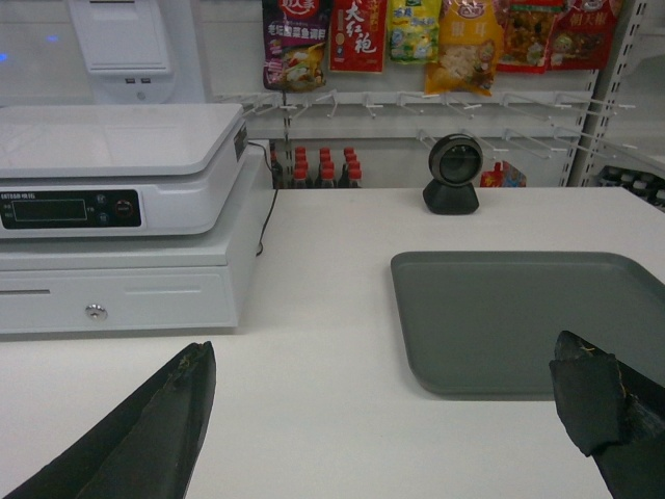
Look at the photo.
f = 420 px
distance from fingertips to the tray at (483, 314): 428 mm
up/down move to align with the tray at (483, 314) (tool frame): down by 240 mm
